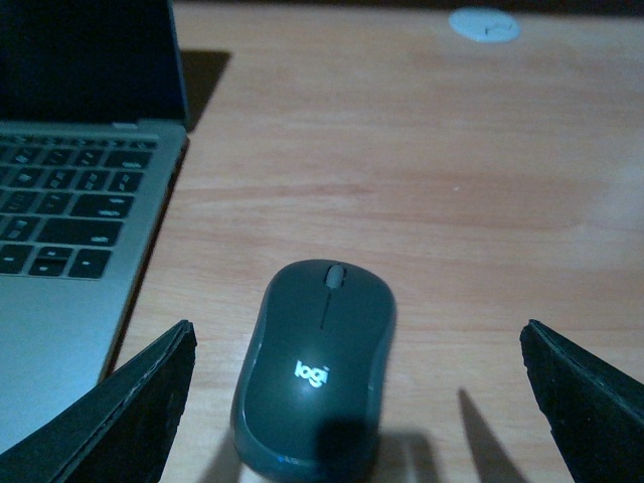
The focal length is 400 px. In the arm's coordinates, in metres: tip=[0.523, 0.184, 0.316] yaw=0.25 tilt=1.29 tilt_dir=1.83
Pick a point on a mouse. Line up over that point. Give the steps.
Mouse: pixel (317, 347)
Going straight down, the gripper lands at: (344, 413)
Gap right in the picture ~ -0.010 m
Gap up in the picture ~ 0.021 m
Picture right, in the arm's axes = (cos(yaw), sin(yaw)) = (cos(0.25), sin(0.25)) = (0.969, 0.247)
Picture up, in the arm's axes = (-sin(yaw), cos(yaw)) = (-0.247, 0.969)
Move = gap right * picture right + gap up * picture up = -0.010 * (0.969, 0.247) + 0.021 * (-0.247, 0.969) = (-0.015, 0.018) m
Target = tip + move = (0.523, 0.184) + (-0.015, 0.018) = (0.508, 0.202) m
Distance to move = sqrt((-0.015)**2 + 0.018**2) = 0.023 m
Lined up already (within 0.02 m)? 0.023 >= 0.02, so no
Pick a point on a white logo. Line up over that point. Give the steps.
White logo: pixel (311, 372)
Going straight down, the gripper lands at: (344, 413)
Gap right in the picture ~ -0.012 m
Gap up in the picture ~ 0.012 m
Picture right, in the arm's axes = (cos(yaw), sin(yaw)) = (cos(0.25), sin(0.25)) = (0.969, 0.247)
Picture up, in the arm's axes = (-sin(yaw), cos(yaw)) = (-0.247, 0.969)
Move = gap right * picture right + gap up * picture up = -0.012 * (0.969, 0.247) + 0.012 * (-0.247, 0.969) = (-0.015, 0.009) m
Target = tip + move = (0.523, 0.184) + (-0.015, 0.009) = (0.508, 0.193) m
Distance to move = sqrt((-0.015)**2 + 0.009**2) = 0.017 m
Lined up already (within 0.02 m)? 0.017 < 0.02, so yes
